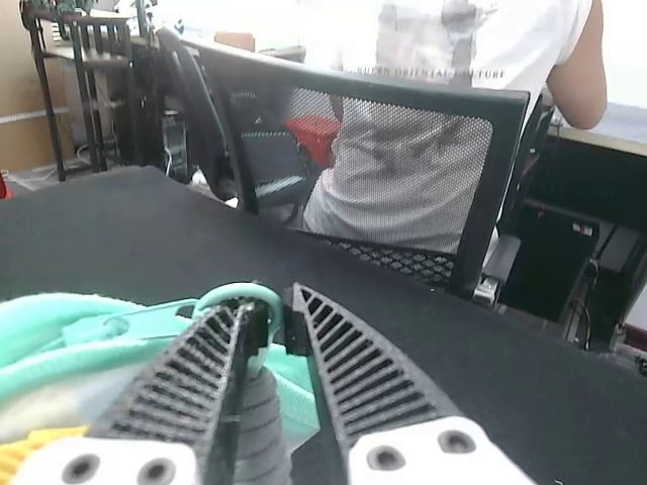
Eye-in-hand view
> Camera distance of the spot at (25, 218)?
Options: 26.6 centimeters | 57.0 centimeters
57.0 centimeters
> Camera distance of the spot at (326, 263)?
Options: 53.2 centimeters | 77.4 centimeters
53.2 centimeters
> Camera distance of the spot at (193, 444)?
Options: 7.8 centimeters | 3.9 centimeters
7.8 centimeters
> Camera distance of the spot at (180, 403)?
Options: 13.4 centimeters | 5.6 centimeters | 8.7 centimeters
8.7 centimeters
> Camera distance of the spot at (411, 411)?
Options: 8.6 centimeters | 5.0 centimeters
8.6 centimeters
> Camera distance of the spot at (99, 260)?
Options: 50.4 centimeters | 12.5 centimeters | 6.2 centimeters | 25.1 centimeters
50.4 centimeters
